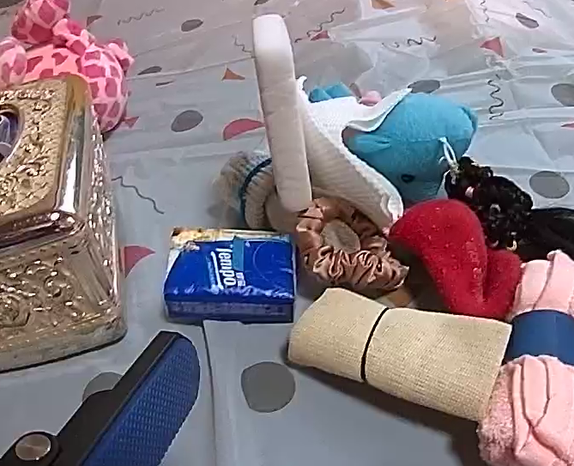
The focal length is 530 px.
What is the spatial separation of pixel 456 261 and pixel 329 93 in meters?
0.201

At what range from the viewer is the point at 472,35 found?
1.614ft

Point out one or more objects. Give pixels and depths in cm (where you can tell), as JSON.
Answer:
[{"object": "white sponge", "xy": [284, 112], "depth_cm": 26.0}, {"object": "blue tissue pack", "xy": [232, 275], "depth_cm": 29.3}, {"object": "beige folded cloth", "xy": [404, 344], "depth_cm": 24.0}, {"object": "blue band", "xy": [548, 341]}, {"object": "satin scrunchie", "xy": [344, 250], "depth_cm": 30.3}, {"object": "blue plush toy", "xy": [417, 142], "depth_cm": 31.4}]

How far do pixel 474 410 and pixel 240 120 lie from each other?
13.03 inches

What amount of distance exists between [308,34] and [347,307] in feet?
1.310

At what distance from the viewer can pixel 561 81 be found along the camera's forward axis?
17.58 inches

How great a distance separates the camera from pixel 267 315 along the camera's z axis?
11.68 inches

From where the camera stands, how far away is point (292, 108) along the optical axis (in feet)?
0.853

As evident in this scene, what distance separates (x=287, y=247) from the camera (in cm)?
31.3

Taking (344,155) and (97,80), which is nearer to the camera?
(344,155)

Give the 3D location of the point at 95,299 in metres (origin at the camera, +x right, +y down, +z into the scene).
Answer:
(-0.106, 0.037, 0.276)

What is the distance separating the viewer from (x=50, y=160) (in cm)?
26.8

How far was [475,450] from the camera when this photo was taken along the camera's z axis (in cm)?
22.5

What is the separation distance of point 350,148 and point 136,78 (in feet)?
1.125

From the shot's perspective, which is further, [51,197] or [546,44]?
[546,44]

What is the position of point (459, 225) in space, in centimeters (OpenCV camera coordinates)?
(9.7, -0.4, 28.7)

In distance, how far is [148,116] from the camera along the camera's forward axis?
1.614 feet

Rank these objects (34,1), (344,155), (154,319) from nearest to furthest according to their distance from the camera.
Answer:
(344,155), (154,319), (34,1)
